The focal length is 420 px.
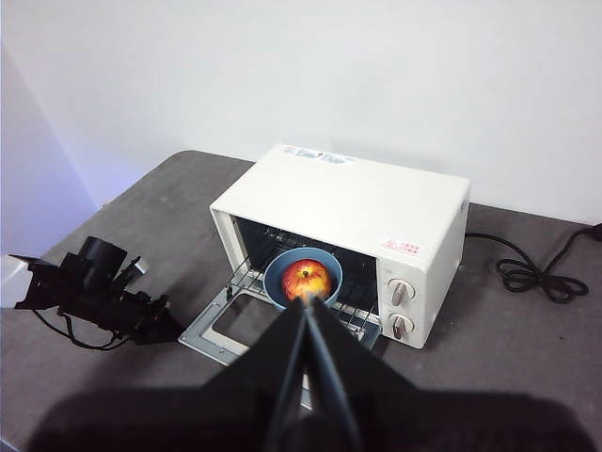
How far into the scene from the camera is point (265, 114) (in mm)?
1026

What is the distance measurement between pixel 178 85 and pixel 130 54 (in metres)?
0.149

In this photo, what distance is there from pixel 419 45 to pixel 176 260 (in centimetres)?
63.2

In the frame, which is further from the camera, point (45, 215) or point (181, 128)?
point (45, 215)

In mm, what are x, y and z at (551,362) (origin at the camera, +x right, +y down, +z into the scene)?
(358, 202, 627)

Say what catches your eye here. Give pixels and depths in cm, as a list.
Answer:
- oven [357, 193]: 65.4 cm
- bowl [276, 285]: 64.8 cm
- apple [306, 277]: 62.4 cm

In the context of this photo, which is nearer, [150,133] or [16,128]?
[150,133]

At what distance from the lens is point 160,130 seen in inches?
49.29

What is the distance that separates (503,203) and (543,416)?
36.05 inches

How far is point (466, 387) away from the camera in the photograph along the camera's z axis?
2.016 ft

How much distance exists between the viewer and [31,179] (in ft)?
4.842

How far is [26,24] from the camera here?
3.987ft

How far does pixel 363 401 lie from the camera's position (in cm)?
6.6

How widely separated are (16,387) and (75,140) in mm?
1038

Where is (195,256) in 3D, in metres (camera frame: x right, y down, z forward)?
(-0.240, 0.068, 0.898)

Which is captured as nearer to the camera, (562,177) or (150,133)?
(562,177)

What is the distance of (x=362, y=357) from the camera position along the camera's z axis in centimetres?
9.1

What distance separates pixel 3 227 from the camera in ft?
4.749
